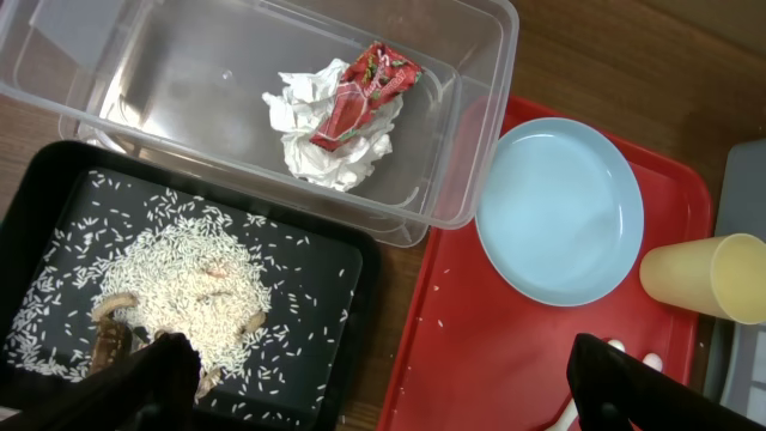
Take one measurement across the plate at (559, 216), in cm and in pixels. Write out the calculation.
Actual size ≈ 18.4 cm
Edges: (536, 299), (590, 128)
Apparent size = √((590 − 536)² + (299 − 128)²) = 179 px
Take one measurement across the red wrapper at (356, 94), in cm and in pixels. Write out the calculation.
Actual size ≈ 4.1 cm
Edges: (341, 77), (373, 113)
Apparent size = √((373 − 341)² + (113 − 77)²) = 48 px
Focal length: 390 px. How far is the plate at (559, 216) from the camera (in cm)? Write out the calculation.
Distance from the camera = focal length × actual size / apparent size = 390 × 18.4 / 179 = 40.1 cm
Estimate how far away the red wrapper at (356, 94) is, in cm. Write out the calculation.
Distance from the camera = focal length × actual size / apparent size = 390 × 4.1 / 48 = 33.3 cm
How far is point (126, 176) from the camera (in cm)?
32.2
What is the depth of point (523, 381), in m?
0.366
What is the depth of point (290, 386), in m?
0.325
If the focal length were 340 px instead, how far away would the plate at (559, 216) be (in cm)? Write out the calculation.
Distance from the camera = focal length × actual size / apparent size = 340 × 18.4 / 179 = 34.9 cm
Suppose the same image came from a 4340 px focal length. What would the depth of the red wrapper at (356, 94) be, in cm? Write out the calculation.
Distance from the camera = focal length × actual size / apparent size = 4340 × 4.1 / 48 = 370.7 cm
